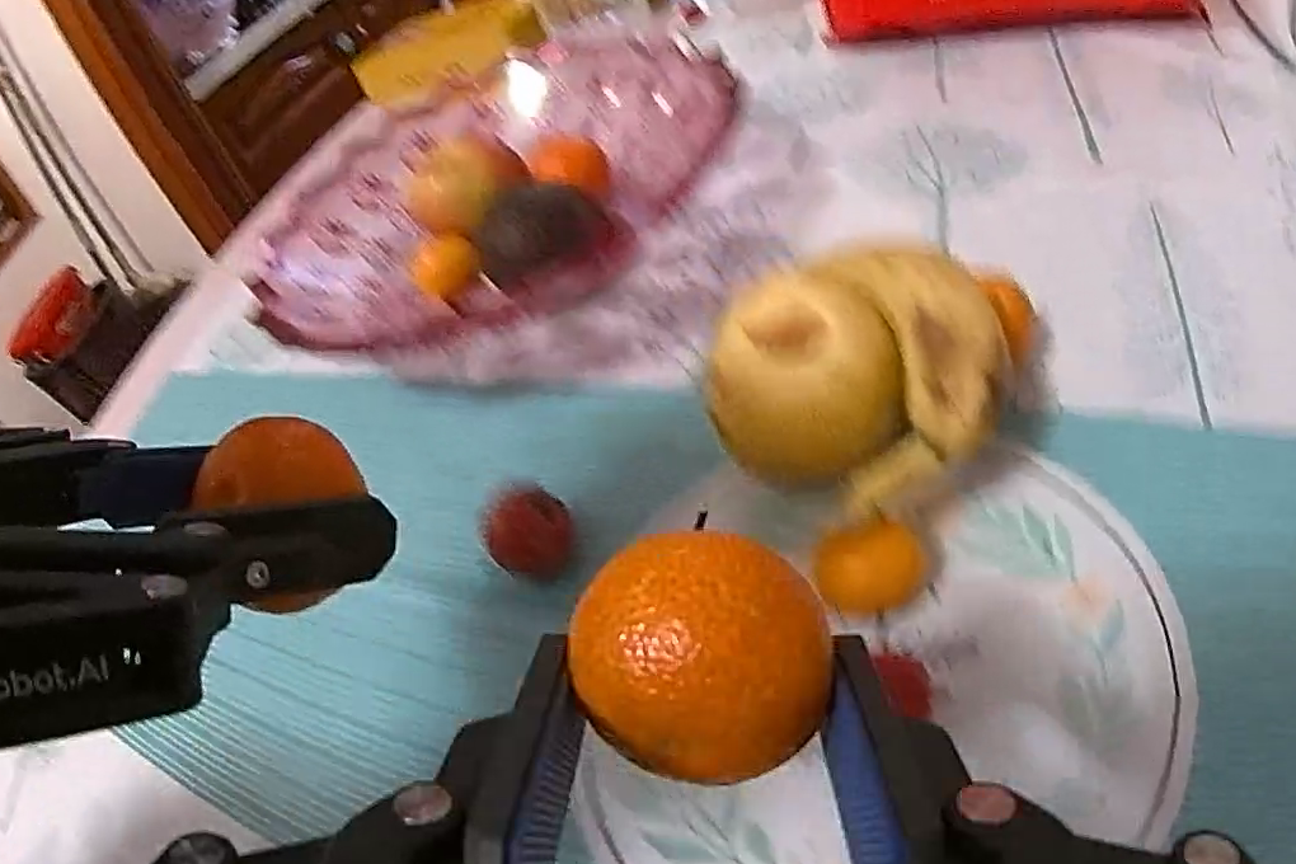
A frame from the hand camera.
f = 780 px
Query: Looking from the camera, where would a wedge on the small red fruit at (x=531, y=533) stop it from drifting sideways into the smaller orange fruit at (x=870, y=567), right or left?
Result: Right
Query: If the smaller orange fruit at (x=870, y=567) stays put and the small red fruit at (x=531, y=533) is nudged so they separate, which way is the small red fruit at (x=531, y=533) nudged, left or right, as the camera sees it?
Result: Left
